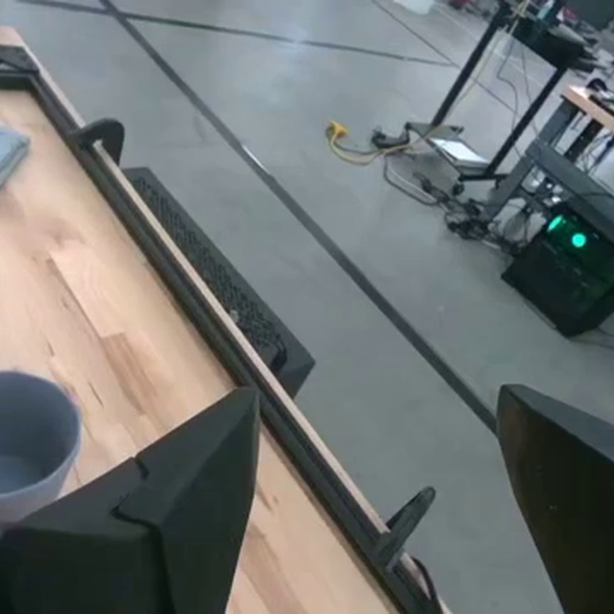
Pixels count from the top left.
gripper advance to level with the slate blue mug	22.6 cm
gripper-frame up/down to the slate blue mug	down: 14.8 cm
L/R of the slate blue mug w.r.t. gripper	left
